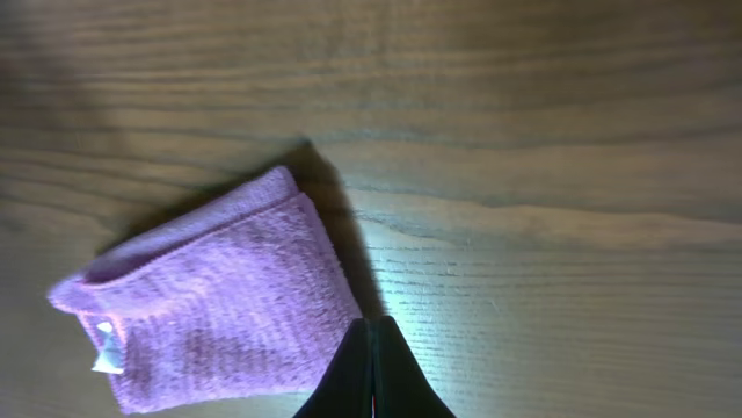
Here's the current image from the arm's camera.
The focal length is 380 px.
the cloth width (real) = 9.4 cm
